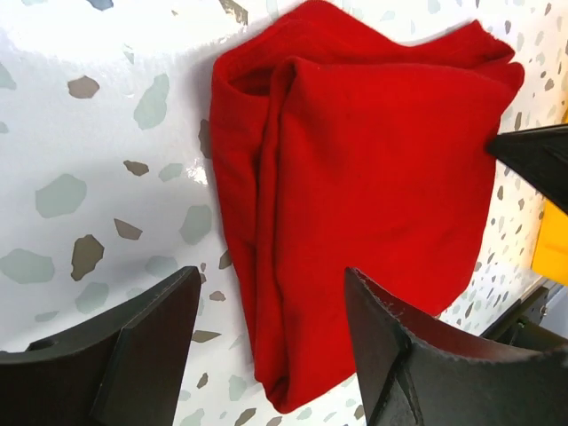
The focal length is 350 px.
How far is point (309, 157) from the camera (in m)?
0.165
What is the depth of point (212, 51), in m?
0.151
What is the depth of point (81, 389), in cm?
6.2
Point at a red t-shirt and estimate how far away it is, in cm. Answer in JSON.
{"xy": [373, 177], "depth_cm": 20.0}
